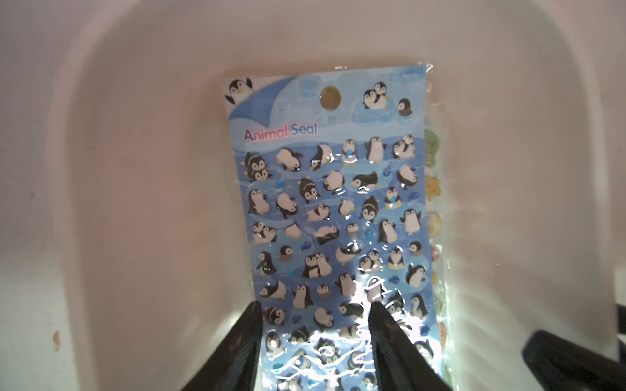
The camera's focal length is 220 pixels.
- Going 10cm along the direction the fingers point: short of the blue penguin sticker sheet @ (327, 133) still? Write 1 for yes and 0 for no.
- 0
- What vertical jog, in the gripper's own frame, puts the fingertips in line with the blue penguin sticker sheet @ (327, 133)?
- up 6.2cm
